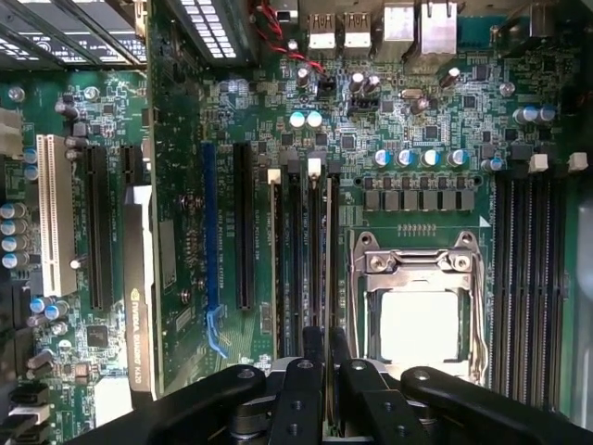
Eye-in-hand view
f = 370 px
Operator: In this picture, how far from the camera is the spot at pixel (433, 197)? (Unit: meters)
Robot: 0.197 m
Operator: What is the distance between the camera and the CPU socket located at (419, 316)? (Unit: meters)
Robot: 0.199 m
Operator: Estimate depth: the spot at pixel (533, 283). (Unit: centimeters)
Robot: 20.2 cm
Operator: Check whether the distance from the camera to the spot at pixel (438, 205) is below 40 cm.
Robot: yes
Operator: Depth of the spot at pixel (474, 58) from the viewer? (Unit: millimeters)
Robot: 198 mm
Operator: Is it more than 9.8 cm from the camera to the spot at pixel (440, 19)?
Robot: yes
